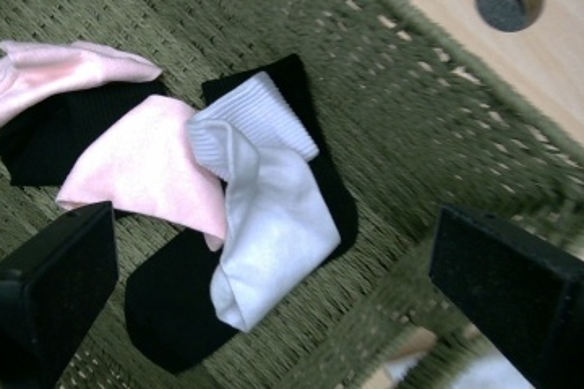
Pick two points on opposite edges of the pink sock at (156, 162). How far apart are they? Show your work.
Physical size ≈ 7.7 cm
Endpoints: (142, 213), (174, 99)
Apparent size = √((174 - 142)² + (213 - 99)²) = 118 px
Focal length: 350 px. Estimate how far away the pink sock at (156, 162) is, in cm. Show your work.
Depth = focal length × physical size / apparent size = 350 × 7.7 / 118 = 22.8 cm
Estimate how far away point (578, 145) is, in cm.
13.8
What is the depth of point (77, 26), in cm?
26.8
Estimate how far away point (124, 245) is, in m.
0.260
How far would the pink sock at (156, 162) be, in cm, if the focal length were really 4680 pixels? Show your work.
Depth = focal length × physical size / apparent size = 4680 × 7.7 / 118 = 305.4 cm
